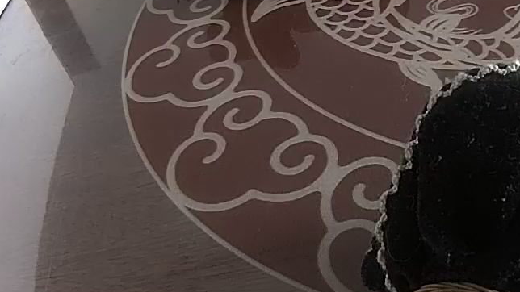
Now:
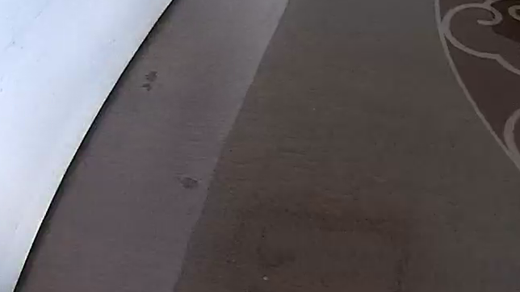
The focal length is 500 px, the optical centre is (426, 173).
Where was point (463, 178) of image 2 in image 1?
[130, 233]
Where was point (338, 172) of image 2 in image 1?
[41, 259]
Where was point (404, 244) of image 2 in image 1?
out of view
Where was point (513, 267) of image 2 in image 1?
out of view
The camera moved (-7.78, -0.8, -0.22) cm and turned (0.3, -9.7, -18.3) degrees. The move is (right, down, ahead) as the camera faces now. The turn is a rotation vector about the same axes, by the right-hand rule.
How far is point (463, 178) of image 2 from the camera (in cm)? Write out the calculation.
In image 1: (130, 233)
Lens distortion: too large to triangulate
Depth by eye ≈ 14.6 cm
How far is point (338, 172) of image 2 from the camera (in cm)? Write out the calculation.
In image 1: (41, 259)
Lens distortion: too large to triangulate
Depth by eye ≈ 14.5 cm
